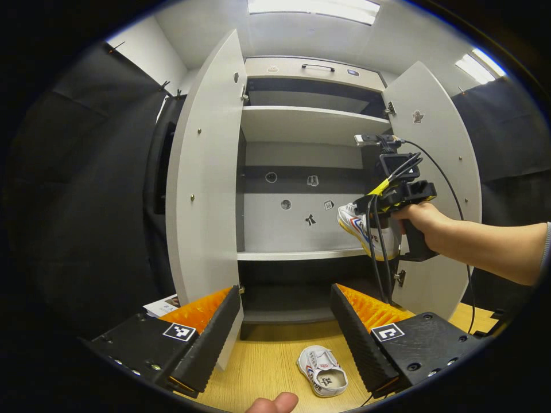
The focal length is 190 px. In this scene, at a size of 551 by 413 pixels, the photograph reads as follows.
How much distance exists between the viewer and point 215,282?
0.288 metres

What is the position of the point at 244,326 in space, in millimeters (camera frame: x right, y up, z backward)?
(-111, -435, -468)

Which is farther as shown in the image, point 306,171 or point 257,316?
point 306,171

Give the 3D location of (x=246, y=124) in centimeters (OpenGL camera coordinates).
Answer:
(-11.0, 33.8, -60.0)

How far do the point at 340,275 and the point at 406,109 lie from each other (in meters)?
0.800

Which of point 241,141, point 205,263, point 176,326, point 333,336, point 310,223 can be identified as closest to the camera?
point 176,326

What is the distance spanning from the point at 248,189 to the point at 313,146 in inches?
13.54

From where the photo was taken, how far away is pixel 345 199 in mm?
735

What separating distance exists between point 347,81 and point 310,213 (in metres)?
0.652

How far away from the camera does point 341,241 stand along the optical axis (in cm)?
73.7

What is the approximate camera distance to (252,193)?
2.424ft

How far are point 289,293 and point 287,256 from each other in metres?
0.265

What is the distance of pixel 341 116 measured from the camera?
1.699ft

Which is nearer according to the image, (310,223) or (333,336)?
(333,336)

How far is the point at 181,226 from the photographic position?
0.643 feet

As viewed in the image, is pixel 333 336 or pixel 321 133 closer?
pixel 333 336

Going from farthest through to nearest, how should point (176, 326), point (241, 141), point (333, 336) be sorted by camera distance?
point (241, 141), point (333, 336), point (176, 326)

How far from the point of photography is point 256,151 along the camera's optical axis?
2.420 feet

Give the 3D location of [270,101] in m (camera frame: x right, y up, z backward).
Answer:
(-0.035, 0.531, -0.697)

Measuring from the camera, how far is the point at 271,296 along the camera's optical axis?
1.907 feet

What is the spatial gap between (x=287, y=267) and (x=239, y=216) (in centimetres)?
32.5

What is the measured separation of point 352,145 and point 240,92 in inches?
21.34

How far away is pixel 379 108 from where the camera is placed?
56.2cm
